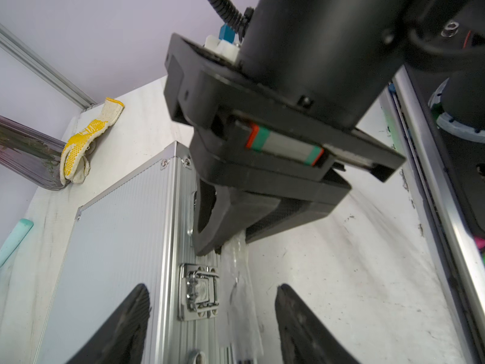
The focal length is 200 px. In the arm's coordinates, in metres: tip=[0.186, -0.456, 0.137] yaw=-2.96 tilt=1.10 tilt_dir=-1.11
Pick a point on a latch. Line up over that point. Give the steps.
Latch: at (199, 291)
Where the gripper would land: (281, 305)
Error right in the picture ≈ -0.024 m
Error up in the picture ≈ 0.004 m
Picture right, in the arm's axes = (cos(yaw), sin(yaw)) = (cos(-2.96), sin(-2.96)) = (-0.984, -0.181)
Picture up, in the arm's axes = (-sin(yaw), cos(yaw)) = (0.181, -0.984)
Move = error right * picture right + error up * picture up = -0.024 * (-0.984, -0.181) + 0.004 * (0.181, -0.984) = (0.024, 0.000) m
Goal = tip + move = (0.186, -0.456) + (0.024, 0.000) = (0.210, -0.456) m
Length of the move = sqrt(0.024^2 + 0.000^2) = 0.024 m
Already lined up (within 0.02 m)? 0.024 >= 0.02, so no
